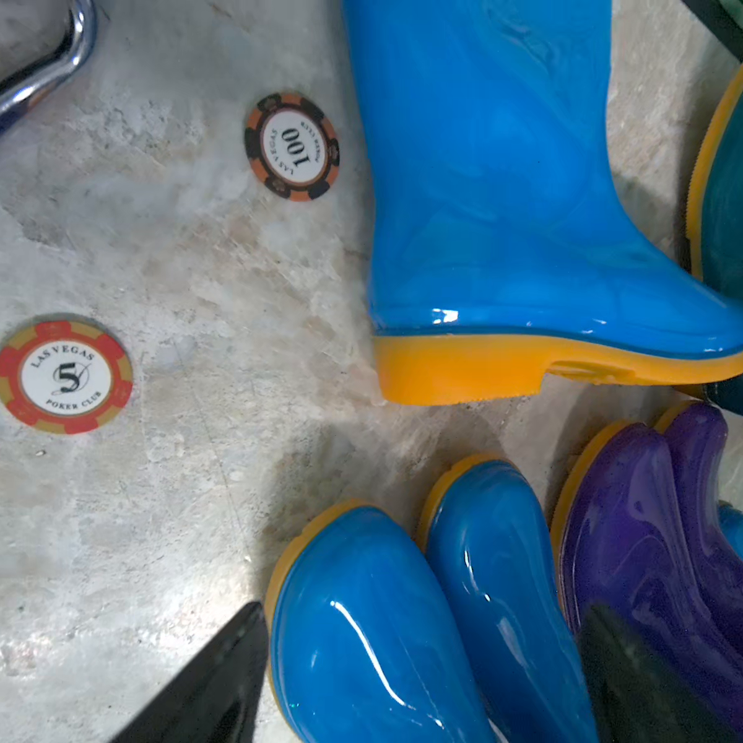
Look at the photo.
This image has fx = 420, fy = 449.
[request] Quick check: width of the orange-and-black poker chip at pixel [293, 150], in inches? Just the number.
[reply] 1.6
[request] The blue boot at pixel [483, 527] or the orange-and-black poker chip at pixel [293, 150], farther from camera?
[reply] blue boot
